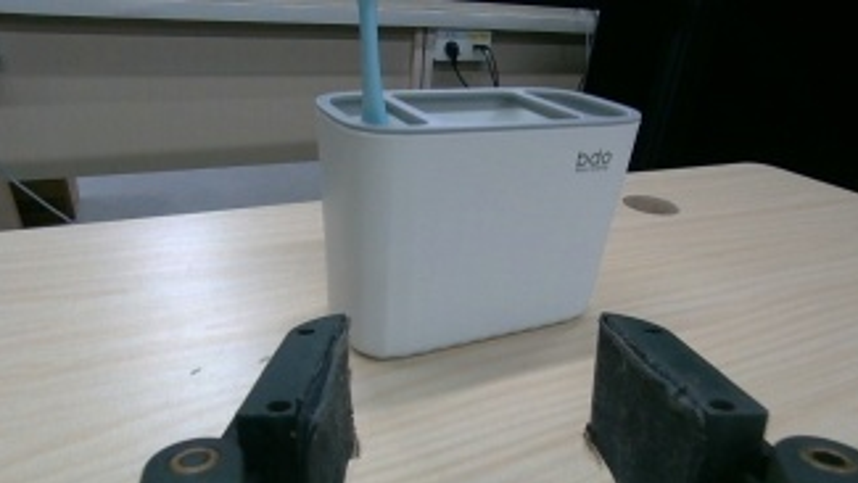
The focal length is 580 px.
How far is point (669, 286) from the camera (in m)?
0.372
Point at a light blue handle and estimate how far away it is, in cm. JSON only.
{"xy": [373, 59], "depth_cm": 21.6}
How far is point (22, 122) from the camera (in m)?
1.276
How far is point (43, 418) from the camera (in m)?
0.229
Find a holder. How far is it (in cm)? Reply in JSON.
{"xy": [476, 217], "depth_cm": 25.3}
